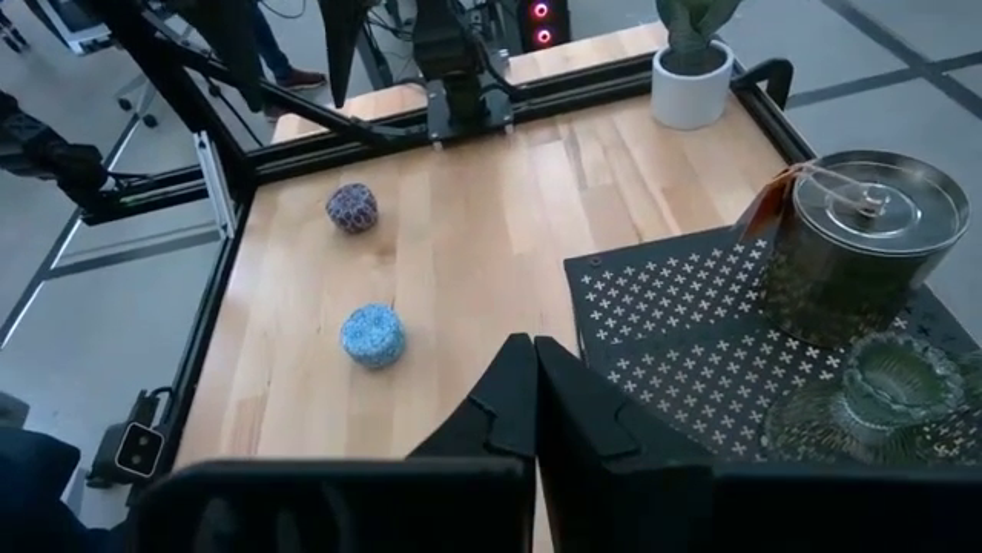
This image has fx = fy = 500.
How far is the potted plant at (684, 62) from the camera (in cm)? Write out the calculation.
Actual span ≈ 9.3 cm
Opposite edges: (654, 60), (732, 66)
Span in pixels = √((732 − 654)² + (66 − 60)²) = 78 px
Depth = focal length × actual span ÷ span in pixels = 500 × 9.3 ÷ 78 = 59.6 cm
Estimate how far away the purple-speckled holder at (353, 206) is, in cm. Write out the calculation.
Actual span ≈ 6.0 cm
Opposite edges: (337, 225), (371, 192)
Span in pixels = √((371 − 337)² + (225 − 192)²) = 47 px
Depth = focal length × actual span ÷ span in pixels = 500 × 6.0 ÷ 47 = 63.8 cm
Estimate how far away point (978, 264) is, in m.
1.317
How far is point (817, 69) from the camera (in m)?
1.962
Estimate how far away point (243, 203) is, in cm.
74.1
